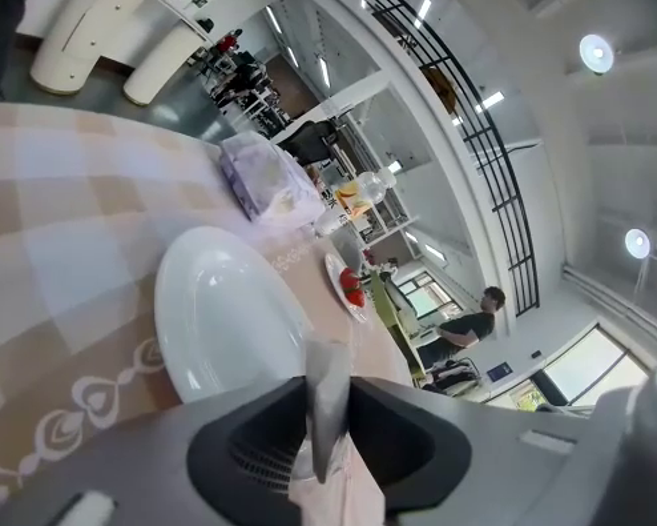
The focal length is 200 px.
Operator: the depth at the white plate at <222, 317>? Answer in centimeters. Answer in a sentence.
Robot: From the lens, the white plate at <222, 317> is about 11.1 cm away.
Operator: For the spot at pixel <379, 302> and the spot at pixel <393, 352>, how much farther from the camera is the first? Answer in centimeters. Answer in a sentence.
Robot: The camera's distance to the spot at pixel <379, 302> is greater than its distance to the spot at pixel <393, 352> by 111.8 cm.
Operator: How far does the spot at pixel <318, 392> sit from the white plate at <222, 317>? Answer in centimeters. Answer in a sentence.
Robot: The distance of the white plate at <222, 317> from the spot at pixel <318, 392> is about 7.1 cm.
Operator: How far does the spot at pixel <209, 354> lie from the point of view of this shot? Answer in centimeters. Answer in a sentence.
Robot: The spot at pixel <209, 354> sits 8.7 cm from the camera.
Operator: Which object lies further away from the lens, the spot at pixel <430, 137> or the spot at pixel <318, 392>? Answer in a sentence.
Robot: Of the spot at pixel <430, 137> and the spot at pixel <318, 392>, the one sitting further away is the spot at pixel <430, 137>.
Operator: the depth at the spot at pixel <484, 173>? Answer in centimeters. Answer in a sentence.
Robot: The spot at pixel <484, 173> has a depth from the camera of 272.5 cm.
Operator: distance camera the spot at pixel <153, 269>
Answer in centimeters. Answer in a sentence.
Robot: The spot at pixel <153, 269> appears at a camera distance of 8.9 cm.
